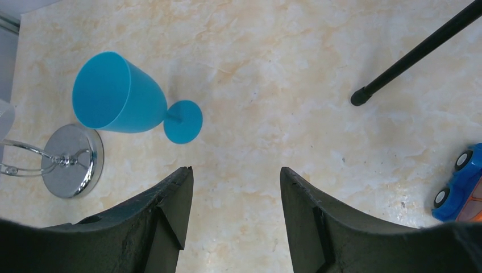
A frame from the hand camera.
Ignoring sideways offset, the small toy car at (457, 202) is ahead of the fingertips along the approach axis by 3.1 centimetres.
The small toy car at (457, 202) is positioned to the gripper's right.
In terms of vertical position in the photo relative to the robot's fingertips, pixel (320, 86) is further up.
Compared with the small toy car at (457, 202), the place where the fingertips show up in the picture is higher.
